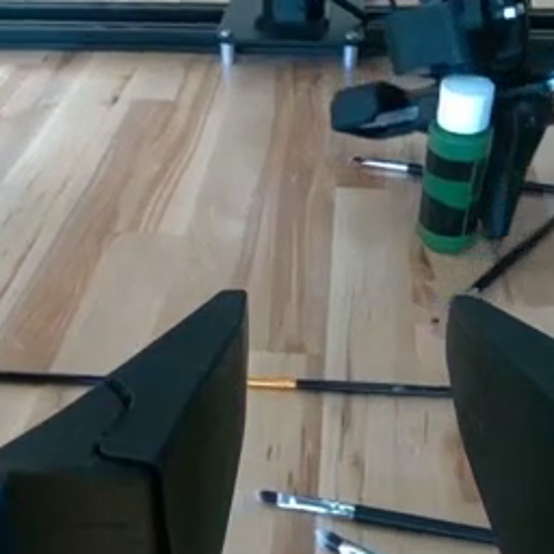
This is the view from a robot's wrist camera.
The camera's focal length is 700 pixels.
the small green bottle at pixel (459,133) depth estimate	36.4 cm
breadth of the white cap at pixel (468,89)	2.7 cm
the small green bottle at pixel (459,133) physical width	3.0 cm
